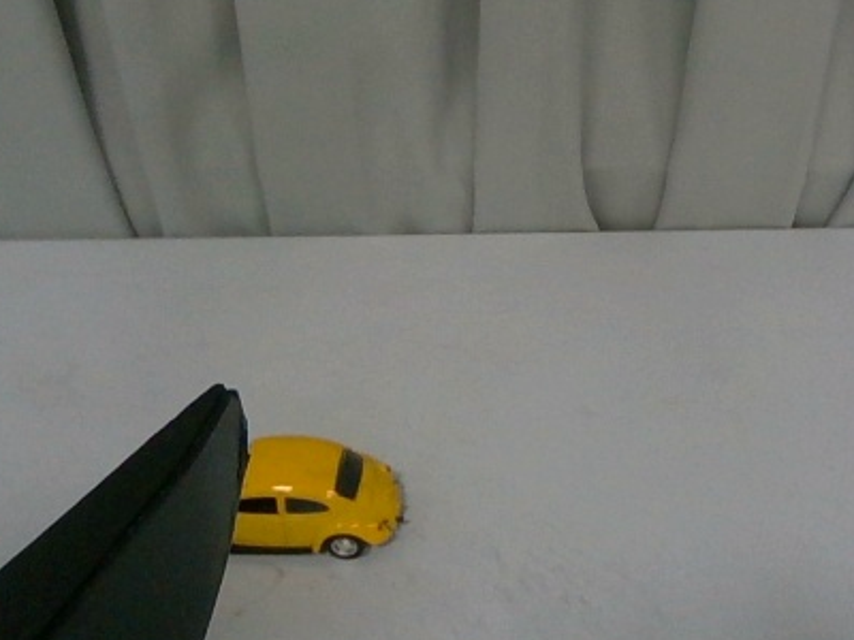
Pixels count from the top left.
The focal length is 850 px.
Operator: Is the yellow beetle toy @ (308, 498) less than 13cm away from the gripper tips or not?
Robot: Nope.
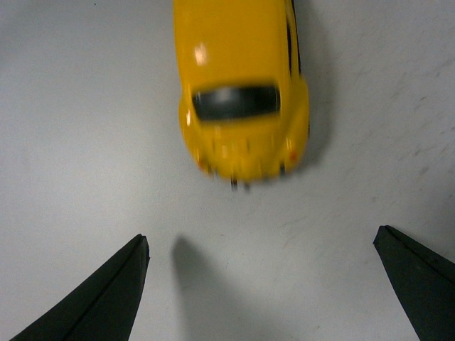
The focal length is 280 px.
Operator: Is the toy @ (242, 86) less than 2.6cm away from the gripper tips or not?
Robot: Nope.
